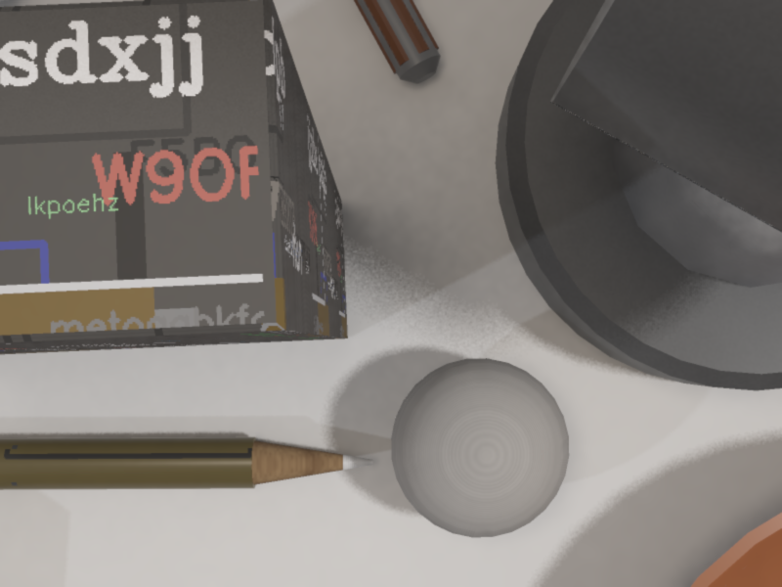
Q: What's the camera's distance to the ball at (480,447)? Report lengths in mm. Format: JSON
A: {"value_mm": 258}
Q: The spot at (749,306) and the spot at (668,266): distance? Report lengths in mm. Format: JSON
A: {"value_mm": 21}
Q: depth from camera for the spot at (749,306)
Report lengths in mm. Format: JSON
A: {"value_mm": 267}
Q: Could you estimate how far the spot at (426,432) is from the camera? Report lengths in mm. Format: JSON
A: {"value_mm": 263}
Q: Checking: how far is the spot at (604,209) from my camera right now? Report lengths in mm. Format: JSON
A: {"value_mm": 268}
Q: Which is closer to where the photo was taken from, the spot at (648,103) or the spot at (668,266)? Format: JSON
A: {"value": "spot at (648,103)"}
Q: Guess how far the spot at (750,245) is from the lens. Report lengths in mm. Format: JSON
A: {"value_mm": 217}
